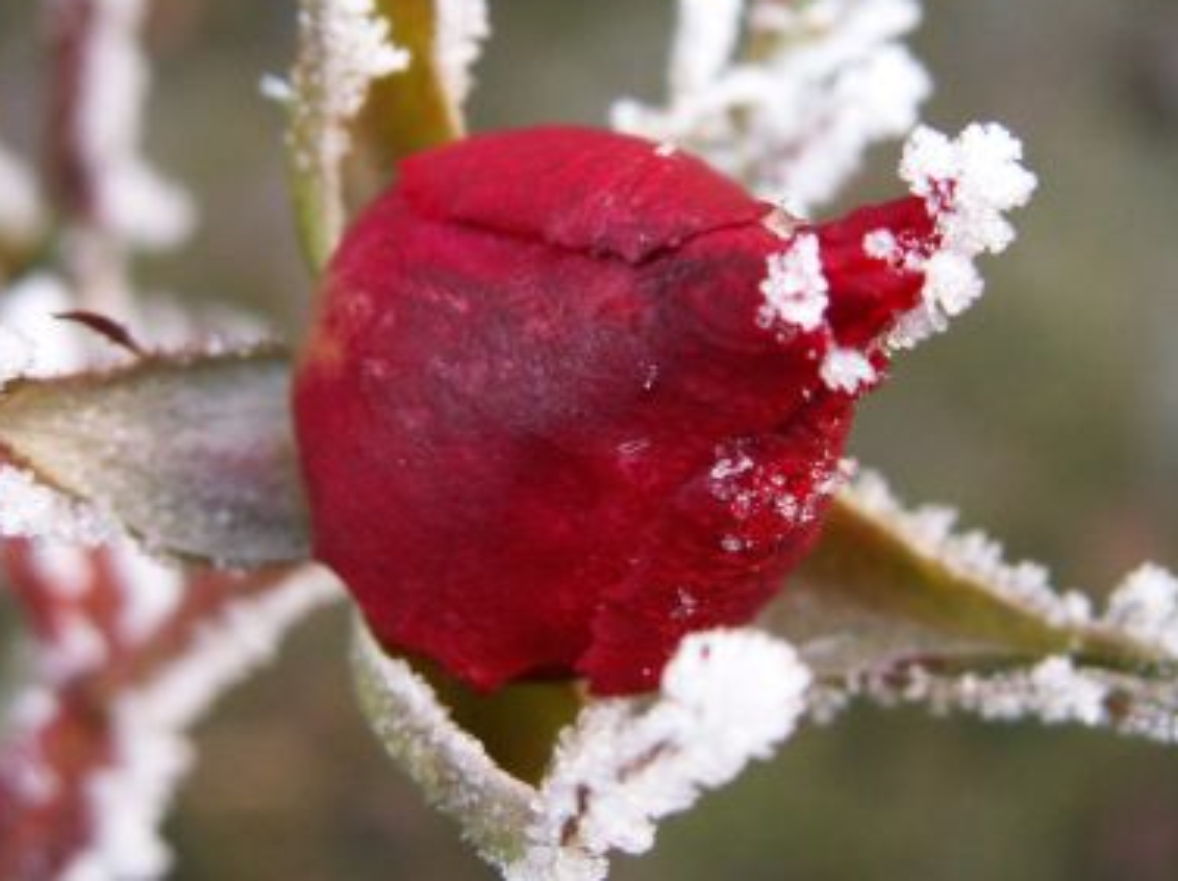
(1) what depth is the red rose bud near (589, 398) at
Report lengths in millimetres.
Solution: 92 millimetres.
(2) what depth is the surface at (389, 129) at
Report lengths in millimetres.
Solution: 114 millimetres.
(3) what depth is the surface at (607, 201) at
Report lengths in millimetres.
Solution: 94 millimetres.
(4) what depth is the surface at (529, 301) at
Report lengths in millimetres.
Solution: 94 millimetres.
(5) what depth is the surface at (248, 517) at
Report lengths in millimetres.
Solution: 109 millimetres.
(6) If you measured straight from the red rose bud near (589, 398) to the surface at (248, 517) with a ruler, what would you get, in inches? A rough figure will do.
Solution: 1 inch.
